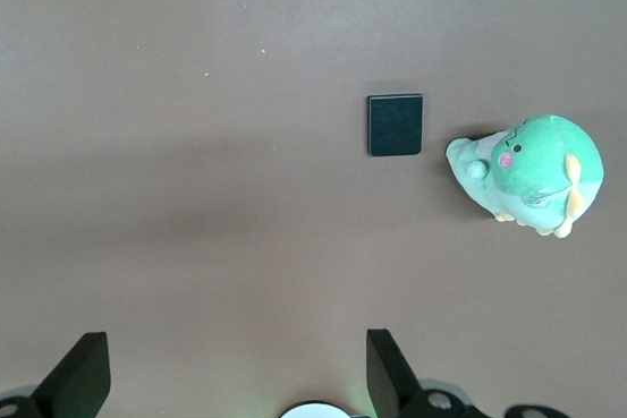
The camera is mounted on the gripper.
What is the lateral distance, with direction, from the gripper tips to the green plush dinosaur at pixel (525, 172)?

28 cm to the right

